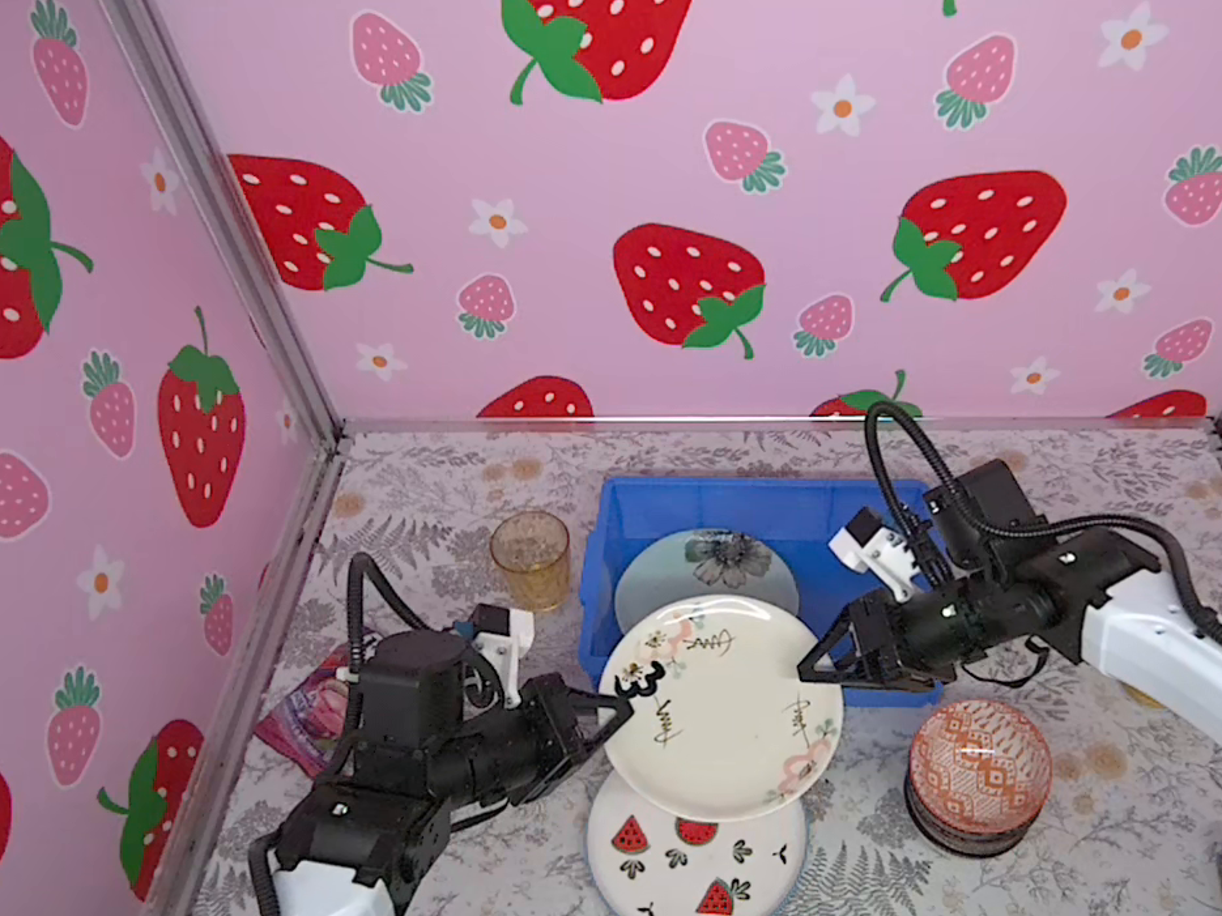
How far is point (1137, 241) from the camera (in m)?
1.08
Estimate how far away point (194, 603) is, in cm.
99.4
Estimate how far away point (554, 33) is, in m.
0.90
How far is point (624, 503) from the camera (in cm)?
107.5
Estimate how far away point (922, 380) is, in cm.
122.9
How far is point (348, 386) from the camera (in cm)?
122.5
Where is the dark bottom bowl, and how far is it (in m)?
(973, 844), 0.809 m
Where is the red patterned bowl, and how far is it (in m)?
(979, 767), 0.861 m
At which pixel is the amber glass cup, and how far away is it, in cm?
(535, 562), 97.7 cm
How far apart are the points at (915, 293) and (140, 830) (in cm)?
98.2
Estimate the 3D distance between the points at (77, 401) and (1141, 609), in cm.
85.8
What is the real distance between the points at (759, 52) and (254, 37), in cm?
47.8
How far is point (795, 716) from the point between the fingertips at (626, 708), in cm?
13.8
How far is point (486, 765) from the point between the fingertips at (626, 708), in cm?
14.6
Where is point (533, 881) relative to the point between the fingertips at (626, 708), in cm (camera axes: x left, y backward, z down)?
9.6, -9.4, 17.7
